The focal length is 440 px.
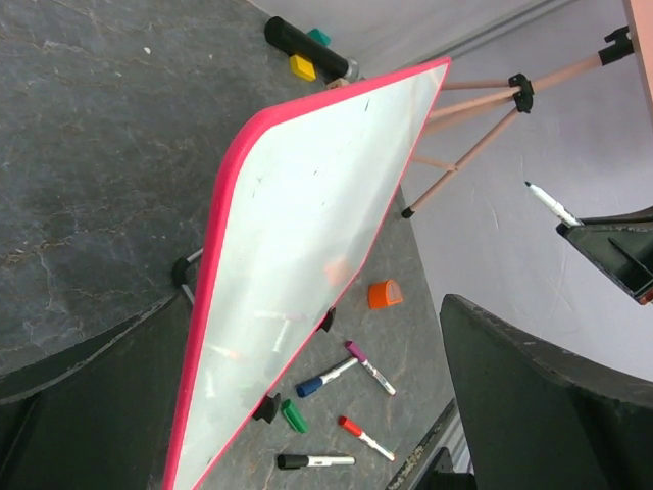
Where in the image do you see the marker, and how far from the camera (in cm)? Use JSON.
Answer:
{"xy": [552, 204], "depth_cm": 38.3}

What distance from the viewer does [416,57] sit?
0.961 metres

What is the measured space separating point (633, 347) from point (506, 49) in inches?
24.26

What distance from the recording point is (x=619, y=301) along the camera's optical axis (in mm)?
814

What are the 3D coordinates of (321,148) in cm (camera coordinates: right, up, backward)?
(-0.3, 4.9, -22.6)

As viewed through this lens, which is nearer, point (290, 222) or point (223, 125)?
point (290, 222)

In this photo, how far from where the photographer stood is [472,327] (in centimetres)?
11.7

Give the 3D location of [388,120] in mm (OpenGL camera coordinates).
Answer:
(46, 94, -335)

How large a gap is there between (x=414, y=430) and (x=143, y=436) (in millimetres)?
677

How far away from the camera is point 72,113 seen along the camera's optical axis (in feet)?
1.135

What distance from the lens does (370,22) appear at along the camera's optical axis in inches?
31.18

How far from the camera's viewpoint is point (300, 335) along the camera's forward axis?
438 mm

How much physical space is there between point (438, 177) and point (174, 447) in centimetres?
82.7

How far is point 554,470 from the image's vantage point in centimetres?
7.7

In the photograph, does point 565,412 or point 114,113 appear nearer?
point 565,412

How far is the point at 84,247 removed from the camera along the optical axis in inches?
12.82

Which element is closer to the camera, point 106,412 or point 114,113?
point 106,412

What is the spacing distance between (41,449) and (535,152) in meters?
0.936
